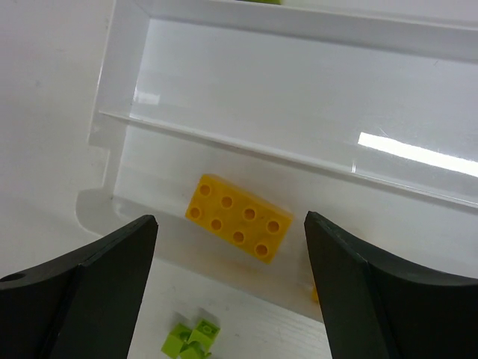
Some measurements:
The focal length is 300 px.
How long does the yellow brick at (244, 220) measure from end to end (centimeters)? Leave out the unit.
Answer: 6.2
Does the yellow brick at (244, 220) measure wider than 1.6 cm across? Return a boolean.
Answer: true
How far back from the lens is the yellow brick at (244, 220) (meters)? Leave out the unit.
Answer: 0.181
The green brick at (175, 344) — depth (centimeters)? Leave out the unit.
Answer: 20.8
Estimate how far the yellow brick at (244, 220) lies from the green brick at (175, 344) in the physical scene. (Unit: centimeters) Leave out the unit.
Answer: 10.7
